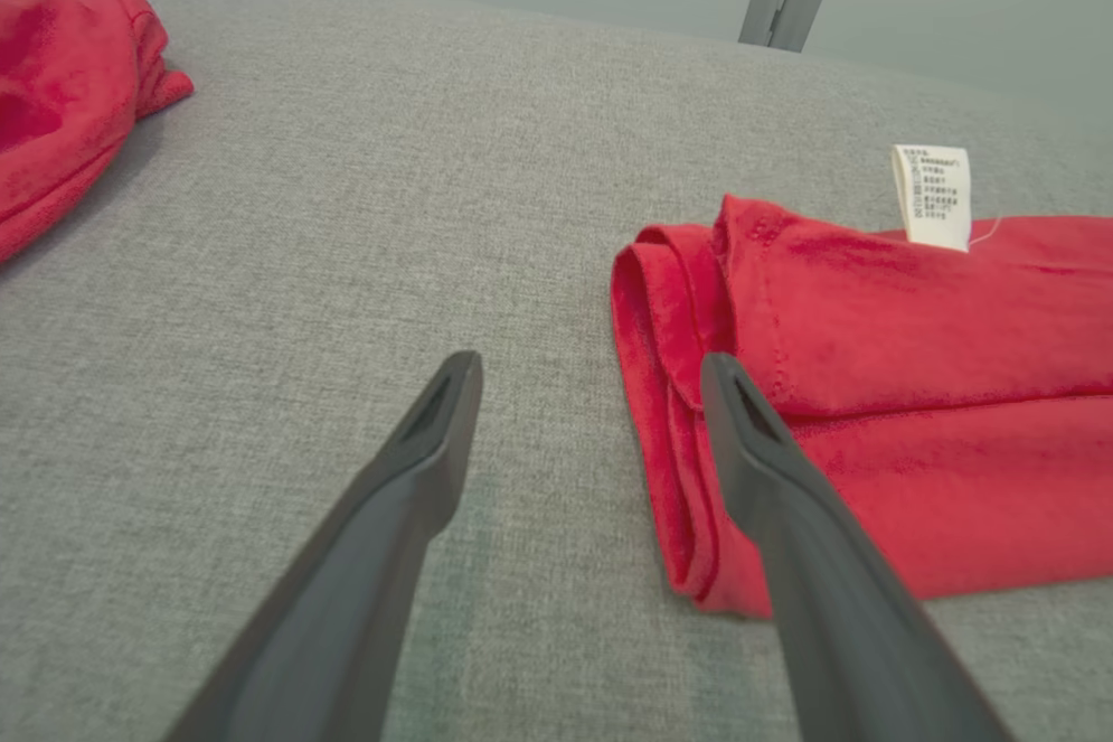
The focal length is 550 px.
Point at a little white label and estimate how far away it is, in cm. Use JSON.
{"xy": [930, 166], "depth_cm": 15.5}
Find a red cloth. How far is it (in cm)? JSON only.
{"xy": [1025, 387], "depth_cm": 14.1}
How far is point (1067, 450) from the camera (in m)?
0.137
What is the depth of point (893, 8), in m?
0.575
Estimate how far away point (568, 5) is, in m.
0.584
